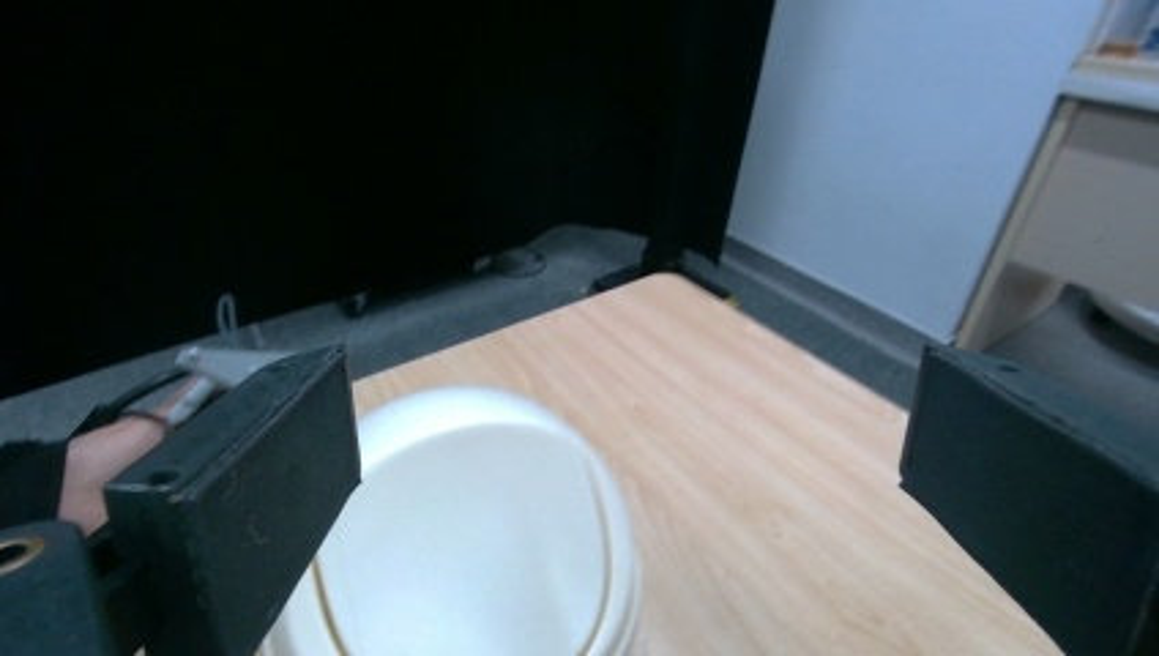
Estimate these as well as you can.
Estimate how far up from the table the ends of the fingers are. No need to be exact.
To bring its tips level with the table, the hand must descend 0.27 metres.
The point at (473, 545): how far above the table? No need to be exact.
Measured up from the table, the point at (473, 545) is at 0.18 metres.
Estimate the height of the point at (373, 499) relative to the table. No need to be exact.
Relative to the table, the height of the point at (373, 499) is 0.20 metres.
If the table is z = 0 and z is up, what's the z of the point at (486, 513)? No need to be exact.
Relative to the table, the height of the point at (486, 513) is 0.18 metres.
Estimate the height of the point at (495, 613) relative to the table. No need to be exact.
Measured up from the table, the point at (495, 613) is at 0.15 metres.
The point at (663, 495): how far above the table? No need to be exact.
The point at (663, 495) is 0.00 metres above the table.
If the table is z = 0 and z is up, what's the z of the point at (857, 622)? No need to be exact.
The point at (857, 622) is 0.00 metres above the table.
